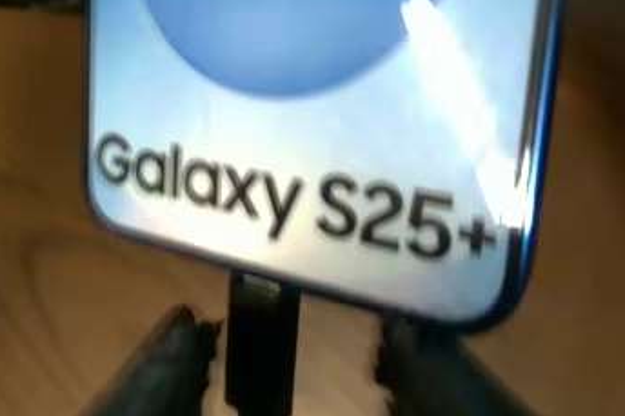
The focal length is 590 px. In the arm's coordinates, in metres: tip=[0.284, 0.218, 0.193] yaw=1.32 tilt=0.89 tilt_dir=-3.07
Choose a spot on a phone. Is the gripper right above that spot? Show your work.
Phone: at (324, 79)
Spot straight below the gripper: (282, 351)
Gap right in the picture ≈ 0.018 m
Gap up in the picture ≈ 0.032 m
Picture right, in the arm's axes = (cos(yaw), sin(yaw)) = (cos(1.32), sin(1.32)) = (0.248, 0.969)
Picture up, in the arm's axes = (-sin(yaw), cos(yaw)) = (-0.969, 0.248)
Move = gap right × picture right + gap up × picture up = 0.018 × (0.248, 0.969) + 0.032 × (-0.969, 0.248) = (-0.027, 0.025) m
New position = tip + move = (0.284, 0.218) + (-0.027, 0.025) = (0.257, 0.243) m
Length of the move = √((-0.027)² + 0.025²) = 0.037 m
Lined up (within 0.02 m)? 0.037 ≥ 0.02, so no
